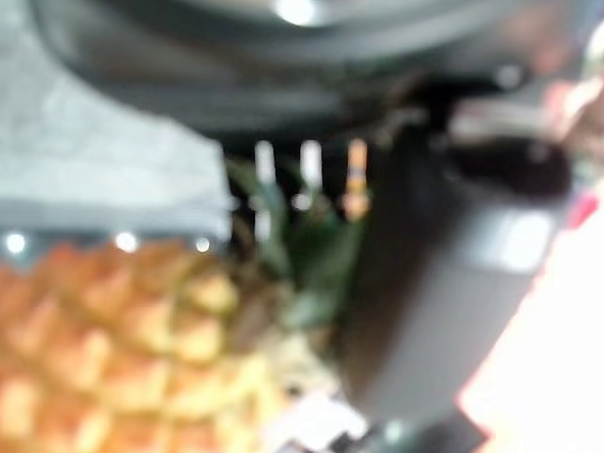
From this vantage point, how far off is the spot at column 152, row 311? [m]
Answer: 0.092 meters
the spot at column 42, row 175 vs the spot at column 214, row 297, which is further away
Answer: the spot at column 42, row 175
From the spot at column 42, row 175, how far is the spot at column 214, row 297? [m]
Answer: 0.545 meters
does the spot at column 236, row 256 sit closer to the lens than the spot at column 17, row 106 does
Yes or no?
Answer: yes
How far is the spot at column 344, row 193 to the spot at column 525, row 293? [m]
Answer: 0.086 meters
